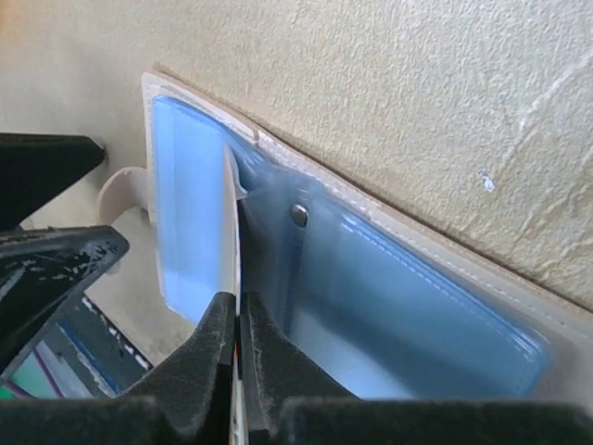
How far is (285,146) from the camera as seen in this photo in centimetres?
14.4

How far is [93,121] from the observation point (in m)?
0.24

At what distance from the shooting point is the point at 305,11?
4.96 inches

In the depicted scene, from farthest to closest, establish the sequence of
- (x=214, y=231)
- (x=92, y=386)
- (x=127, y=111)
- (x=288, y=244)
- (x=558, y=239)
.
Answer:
(x=92, y=386) → (x=127, y=111) → (x=214, y=231) → (x=288, y=244) → (x=558, y=239)

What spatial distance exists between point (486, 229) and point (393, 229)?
21mm

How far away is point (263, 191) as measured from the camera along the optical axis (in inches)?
6.08

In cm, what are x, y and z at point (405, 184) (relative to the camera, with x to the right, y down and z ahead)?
(2.3, -0.8, 12.3)

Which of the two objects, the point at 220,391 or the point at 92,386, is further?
the point at 92,386

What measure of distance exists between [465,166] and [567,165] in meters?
0.02

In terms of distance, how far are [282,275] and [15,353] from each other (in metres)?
0.11

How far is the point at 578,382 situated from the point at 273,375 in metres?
0.06

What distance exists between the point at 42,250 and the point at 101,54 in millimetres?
82

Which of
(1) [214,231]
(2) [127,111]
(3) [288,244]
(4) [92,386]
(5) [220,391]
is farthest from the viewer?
(4) [92,386]

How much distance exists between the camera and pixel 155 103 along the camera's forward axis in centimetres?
17.7

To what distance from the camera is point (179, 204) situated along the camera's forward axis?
188mm

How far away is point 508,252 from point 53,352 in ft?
1.53

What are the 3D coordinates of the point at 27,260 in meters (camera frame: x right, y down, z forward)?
(-0.091, 0.013, 0.175)

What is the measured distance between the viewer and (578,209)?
3.83 inches

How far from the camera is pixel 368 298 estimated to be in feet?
0.46

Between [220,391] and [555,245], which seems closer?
[220,391]

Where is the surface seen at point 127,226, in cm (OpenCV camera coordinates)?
(-8.1, 0.2, 25.3)

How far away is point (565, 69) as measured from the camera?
3.59 inches

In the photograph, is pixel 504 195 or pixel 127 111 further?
pixel 127 111
